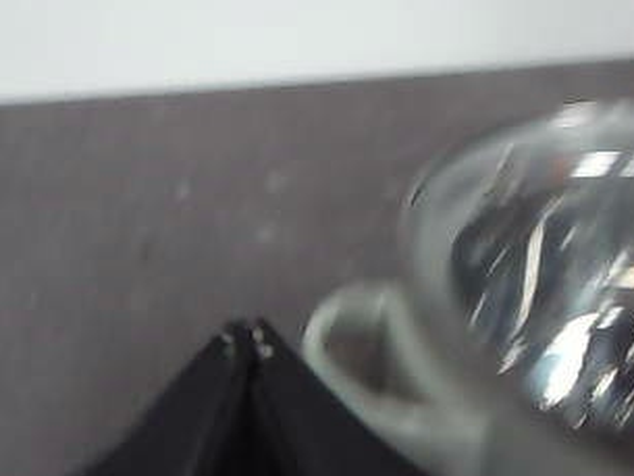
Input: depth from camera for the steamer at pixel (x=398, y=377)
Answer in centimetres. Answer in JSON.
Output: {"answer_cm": 30.6}
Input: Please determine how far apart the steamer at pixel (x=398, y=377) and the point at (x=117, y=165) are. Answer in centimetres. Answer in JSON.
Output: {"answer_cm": 42.9}
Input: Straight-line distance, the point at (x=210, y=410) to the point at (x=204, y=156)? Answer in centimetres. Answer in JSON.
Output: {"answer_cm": 60.4}
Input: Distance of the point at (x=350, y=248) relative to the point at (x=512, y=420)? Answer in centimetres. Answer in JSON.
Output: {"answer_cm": 33.0}
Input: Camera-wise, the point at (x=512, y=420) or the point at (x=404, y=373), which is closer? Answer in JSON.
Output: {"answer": "point at (x=512, y=420)"}
